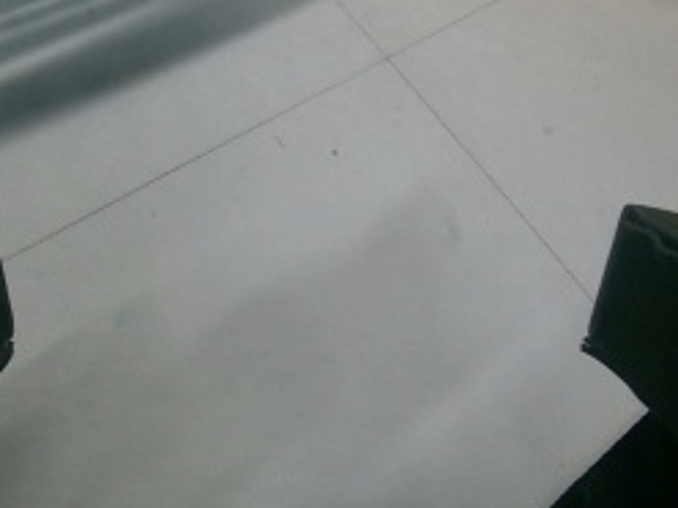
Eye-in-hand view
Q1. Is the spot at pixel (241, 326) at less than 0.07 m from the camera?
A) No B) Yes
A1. A

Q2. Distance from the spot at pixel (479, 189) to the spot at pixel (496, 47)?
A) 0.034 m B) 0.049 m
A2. B

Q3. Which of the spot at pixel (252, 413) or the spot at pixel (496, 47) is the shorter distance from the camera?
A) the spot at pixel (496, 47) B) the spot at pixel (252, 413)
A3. B

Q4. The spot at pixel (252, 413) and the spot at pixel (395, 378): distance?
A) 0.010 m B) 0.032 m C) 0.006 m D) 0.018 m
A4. B

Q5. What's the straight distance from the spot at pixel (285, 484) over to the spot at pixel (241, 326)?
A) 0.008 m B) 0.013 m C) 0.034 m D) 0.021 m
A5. C

